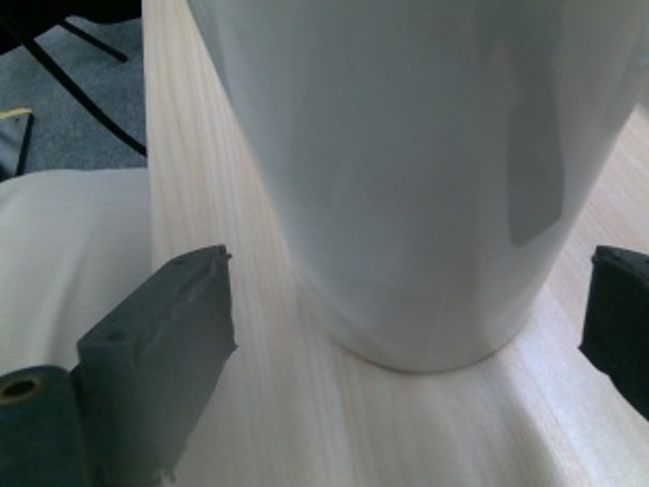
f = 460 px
Please verify whether the lens is less than 5.4 in from pixel (263, 123). (yes/no)
yes

Please verify whether the lens is less than 9.7 in from pixel (493, 426). (yes/no)
yes

Please verify whether the lens is less than 3 in from pixel (491, 447). (yes/no)
no

Please verify whether the lens is less than 2 in from pixel (339, 153). (yes/no)
no

